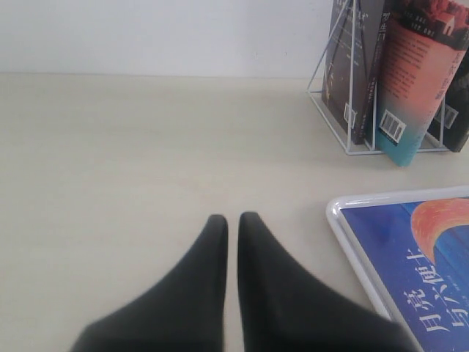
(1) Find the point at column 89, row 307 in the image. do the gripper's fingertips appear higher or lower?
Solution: In the image, the gripper's fingertips appear higher than the point at column 89, row 307.
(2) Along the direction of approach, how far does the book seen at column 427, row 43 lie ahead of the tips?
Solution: 32.5 centimeters along the approach axis.
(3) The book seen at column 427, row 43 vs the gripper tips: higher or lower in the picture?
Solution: In the picture, the book seen at column 427, row 43 appears higher than the gripper tips.
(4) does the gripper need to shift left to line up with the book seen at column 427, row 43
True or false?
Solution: false
